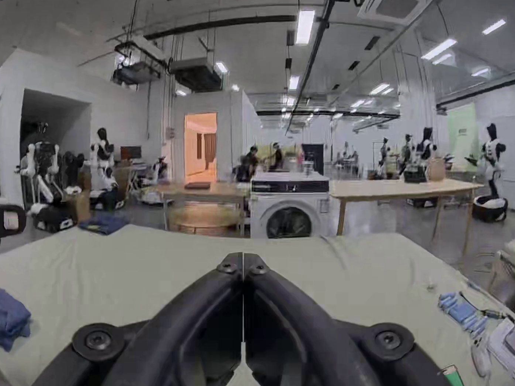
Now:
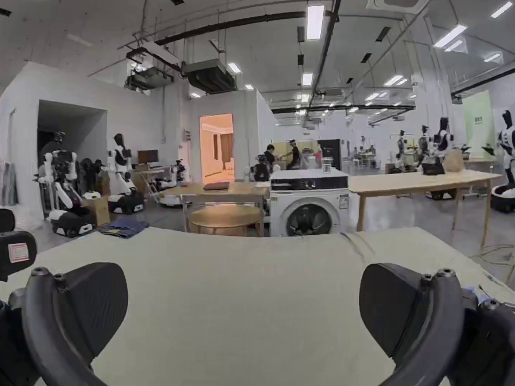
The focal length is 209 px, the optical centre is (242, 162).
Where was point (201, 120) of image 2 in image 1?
[186, 118]
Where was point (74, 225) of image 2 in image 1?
[55, 219]
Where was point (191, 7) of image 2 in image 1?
[183, 4]
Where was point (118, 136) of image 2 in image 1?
[102, 131]
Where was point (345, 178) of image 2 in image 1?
[326, 183]
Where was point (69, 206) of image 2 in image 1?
[50, 200]
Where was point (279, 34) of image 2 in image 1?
[269, 36]
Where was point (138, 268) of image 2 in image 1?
[116, 265]
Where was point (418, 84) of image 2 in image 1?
[403, 93]
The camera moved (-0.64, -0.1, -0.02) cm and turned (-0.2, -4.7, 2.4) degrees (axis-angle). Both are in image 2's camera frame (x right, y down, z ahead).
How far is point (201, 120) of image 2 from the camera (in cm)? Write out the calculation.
Match in image 1: (186, 118)
Lens distortion: small
Without the rotation = (186, 118) rotated by (0.2, 4.7, -2.4) degrees = (202, 120)
Shift in x = 202 - 201 = 1 px, too small to triangulate
Estimated depth: about 690.7 cm
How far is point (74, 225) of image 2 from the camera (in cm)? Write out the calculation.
Match in image 1: (55, 219)
Lens distortion: too large to triangulate
Estimated depth: about 218.5 cm
